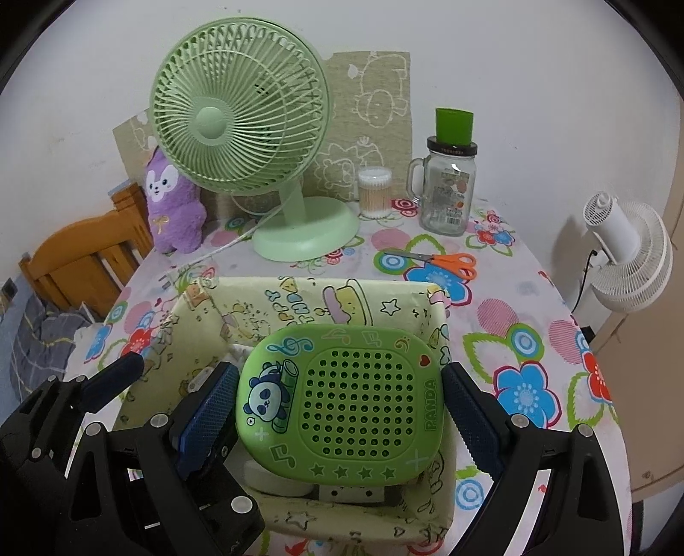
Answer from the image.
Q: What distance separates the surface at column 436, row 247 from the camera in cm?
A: 35.3
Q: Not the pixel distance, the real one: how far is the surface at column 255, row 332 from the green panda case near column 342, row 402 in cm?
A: 14.5
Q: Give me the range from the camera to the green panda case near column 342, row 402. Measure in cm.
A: 10.3
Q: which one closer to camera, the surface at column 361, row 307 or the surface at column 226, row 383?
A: surface at column 226, row 383
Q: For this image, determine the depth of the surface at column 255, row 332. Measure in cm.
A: 22.6
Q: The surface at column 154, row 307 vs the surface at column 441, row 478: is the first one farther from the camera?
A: yes
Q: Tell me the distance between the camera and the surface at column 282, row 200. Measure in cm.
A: 36.9
